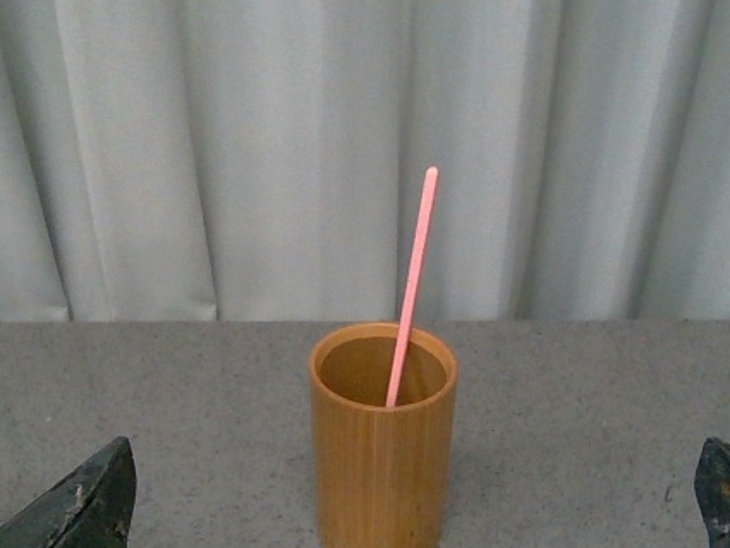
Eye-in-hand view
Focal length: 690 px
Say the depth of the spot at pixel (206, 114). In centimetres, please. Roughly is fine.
about 58 centimetres
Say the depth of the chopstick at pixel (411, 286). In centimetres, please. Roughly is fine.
about 40 centimetres
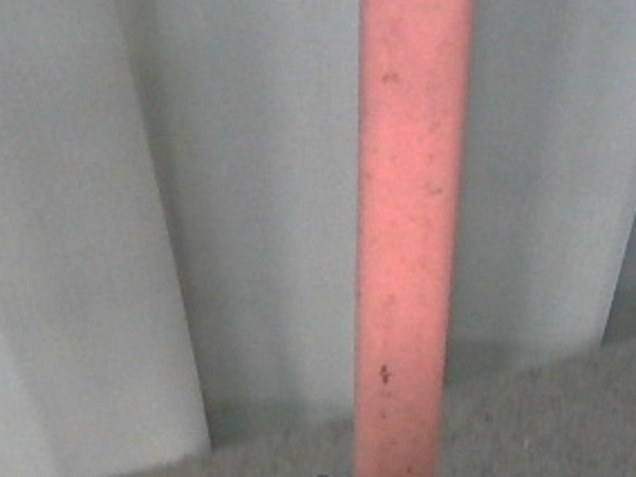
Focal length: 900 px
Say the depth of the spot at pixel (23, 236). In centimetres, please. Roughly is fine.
about 31 centimetres
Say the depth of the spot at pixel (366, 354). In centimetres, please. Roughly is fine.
about 7 centimetres
